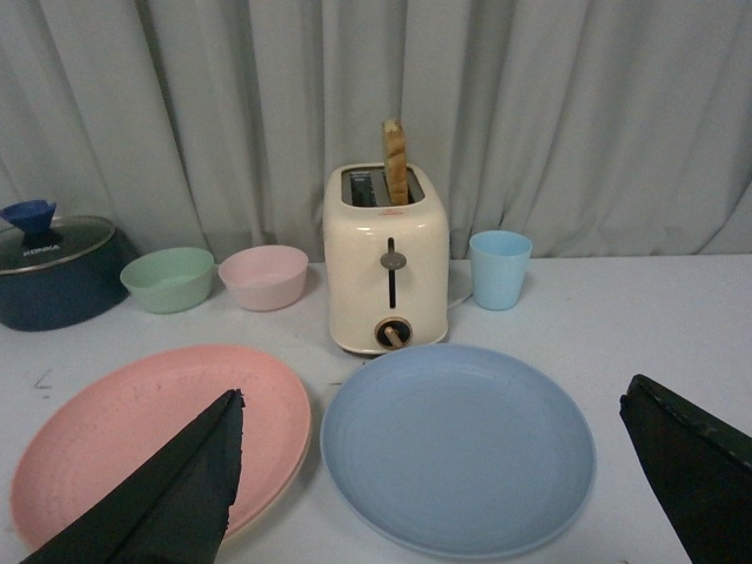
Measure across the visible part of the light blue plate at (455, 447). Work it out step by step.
Actual size: about 22.0 cm
Opposite edges: (328, 408), (587, 494)
Size in pixels = sqrt((587 - 328)^2 + (494 - 408)^2) = 273 px
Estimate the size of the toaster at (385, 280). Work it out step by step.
Actual size: about 19.7 cm
Opposite edges: (385, 181), (385, 351)
Size in pixels = 351 - 181 = 170 px
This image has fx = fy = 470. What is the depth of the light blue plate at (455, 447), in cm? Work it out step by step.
Distance = focal length * actual size / size in pixels = 470 * 22.0 / 273 = 37.9 cm
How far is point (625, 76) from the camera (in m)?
0.57
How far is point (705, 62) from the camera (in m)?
0.56
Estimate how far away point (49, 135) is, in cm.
60.6
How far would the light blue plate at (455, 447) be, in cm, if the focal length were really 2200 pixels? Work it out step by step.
Distance = focal length * actual size / size in pixels = 2200 * 22.0 / 273 = 177.3 cm
